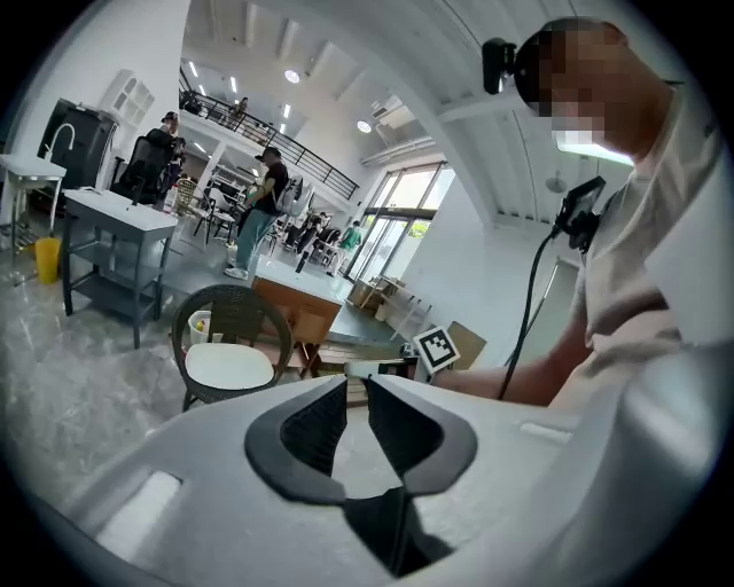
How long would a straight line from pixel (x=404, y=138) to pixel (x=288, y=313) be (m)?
Between pixel (x=404, y=138) and pixel (x=288, y=313), the distance is 6.48 meters.

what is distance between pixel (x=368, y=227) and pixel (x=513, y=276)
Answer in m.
distance from pixel (x=368, y=227) to pixel (x=513, y=276) is roughly 4.60 meters

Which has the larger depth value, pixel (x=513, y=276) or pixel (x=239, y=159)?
From the camera's viewpoint, the farther of pixel (x=513, y=276) and pixel (x=239, y=159) is pixel (x=239, y=159).

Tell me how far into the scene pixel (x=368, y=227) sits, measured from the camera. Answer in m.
The photo places pixel (x=368, y=227) at a depth of 5.71 meters.

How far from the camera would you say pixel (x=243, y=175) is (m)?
The camera's distance to pixel (x=243, y=175) comes out to 4.83 meters.

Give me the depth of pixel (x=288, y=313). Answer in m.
Pixel (x=288, y=313) sits 1.04 meters from the camera.

